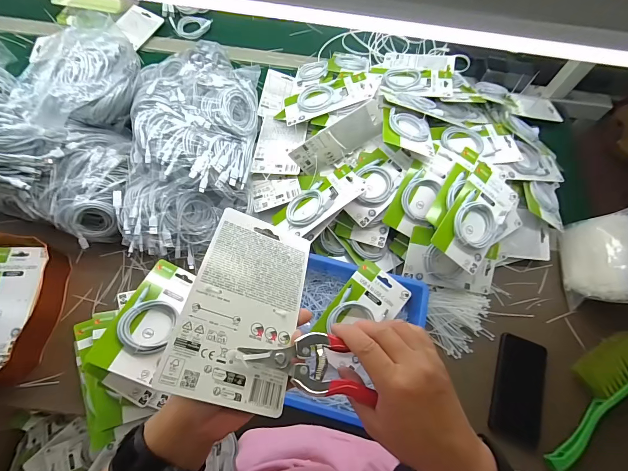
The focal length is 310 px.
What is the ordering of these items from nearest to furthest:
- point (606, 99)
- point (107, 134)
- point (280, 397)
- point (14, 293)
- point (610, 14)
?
1. point (280, 397)
2. point (610, 14)
3. point (14, 293)
4. point (107, 134)
5. point (606, 99)

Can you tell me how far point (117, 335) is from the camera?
443mm

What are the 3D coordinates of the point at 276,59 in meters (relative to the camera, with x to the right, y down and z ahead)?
(-0.102, -0.482, 0.864)

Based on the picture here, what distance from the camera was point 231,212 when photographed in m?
0.33

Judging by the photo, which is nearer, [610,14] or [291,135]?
[610,14]

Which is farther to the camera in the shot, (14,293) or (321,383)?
(14,293)

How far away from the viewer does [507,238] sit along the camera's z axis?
0.60 m

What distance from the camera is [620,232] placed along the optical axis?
56.6 cm

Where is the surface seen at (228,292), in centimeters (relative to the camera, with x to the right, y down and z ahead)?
(-7.5, 5.1, 27.8)

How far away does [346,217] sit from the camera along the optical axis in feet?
2.00

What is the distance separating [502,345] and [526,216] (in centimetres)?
25.6

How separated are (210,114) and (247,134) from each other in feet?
0.24

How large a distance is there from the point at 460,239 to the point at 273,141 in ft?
1.38

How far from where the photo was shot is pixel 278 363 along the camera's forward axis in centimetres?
25.0

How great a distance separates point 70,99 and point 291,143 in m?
0.38

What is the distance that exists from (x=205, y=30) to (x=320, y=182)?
0.65 meters

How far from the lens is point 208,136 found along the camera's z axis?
0.57 meters

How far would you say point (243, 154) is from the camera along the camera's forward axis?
59.5 cm

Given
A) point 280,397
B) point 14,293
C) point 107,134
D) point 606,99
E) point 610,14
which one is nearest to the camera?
point 280,397

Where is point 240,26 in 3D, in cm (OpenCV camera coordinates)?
(-21.1, -60.4, 91.5)

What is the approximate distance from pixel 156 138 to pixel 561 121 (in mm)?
941

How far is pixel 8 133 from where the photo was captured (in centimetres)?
51.5

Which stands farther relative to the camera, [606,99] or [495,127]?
[606,99]
